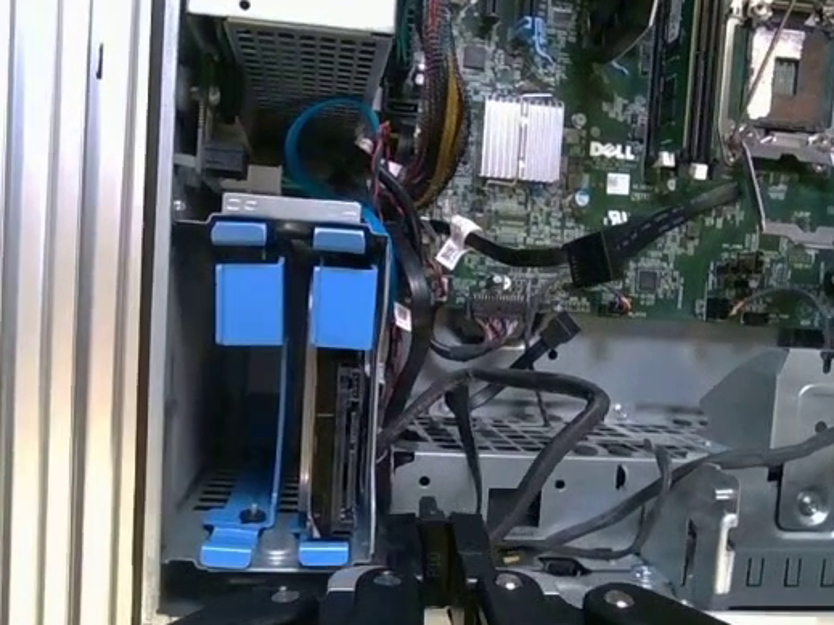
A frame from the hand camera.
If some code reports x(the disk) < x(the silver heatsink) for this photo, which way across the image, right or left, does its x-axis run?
Right.
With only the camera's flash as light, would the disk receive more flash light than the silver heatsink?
Yes.
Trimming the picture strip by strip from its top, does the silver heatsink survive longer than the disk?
No.
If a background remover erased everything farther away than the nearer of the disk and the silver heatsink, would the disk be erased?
No.
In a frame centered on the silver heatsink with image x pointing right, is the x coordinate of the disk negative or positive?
Negative.
